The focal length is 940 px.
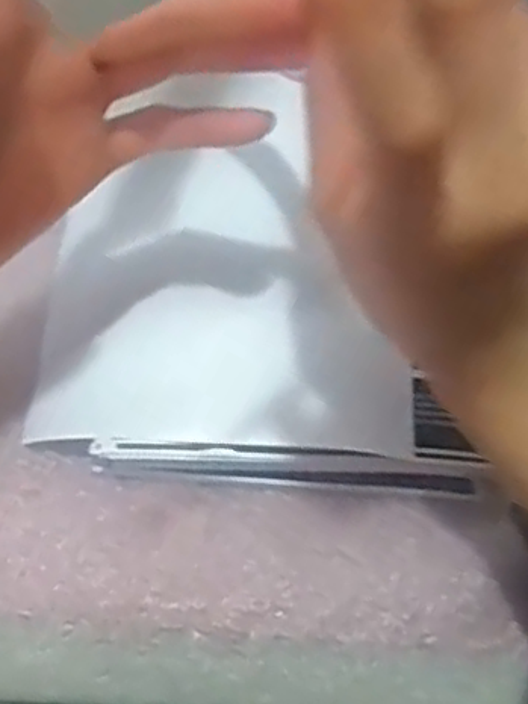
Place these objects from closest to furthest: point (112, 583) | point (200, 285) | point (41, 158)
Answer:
point (41, 158) → point (112, 583) → point (200, 285)

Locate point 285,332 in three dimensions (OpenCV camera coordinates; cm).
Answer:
(0.7, -0.7, 31.4)

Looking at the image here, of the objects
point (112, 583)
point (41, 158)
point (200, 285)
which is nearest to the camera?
point (41, 158)

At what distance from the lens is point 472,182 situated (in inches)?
7.43

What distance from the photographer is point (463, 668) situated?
29.6 centimetres

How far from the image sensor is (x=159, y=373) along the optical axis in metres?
0.312

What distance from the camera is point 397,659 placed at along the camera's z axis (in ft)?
0.962

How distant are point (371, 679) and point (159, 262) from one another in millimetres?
154

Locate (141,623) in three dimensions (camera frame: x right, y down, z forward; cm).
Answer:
(-3.7, 8.2, 28.7)

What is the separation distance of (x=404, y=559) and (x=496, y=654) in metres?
0.039

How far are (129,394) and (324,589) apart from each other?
87 mm

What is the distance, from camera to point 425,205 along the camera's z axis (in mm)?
190

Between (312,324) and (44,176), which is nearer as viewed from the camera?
(44,176)

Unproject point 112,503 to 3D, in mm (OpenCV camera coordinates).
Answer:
(-49, 49, 305)

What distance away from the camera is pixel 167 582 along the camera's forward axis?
0.290 metres

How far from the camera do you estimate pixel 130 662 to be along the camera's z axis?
28.7cm

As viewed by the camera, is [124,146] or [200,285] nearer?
[124,146]

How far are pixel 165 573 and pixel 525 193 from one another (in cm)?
16.2

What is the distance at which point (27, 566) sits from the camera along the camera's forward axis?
0.292m

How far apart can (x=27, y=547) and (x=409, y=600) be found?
0.391 ft

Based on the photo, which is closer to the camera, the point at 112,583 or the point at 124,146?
the point at 124,146

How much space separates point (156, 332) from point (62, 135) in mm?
91

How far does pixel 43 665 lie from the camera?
0.289 m
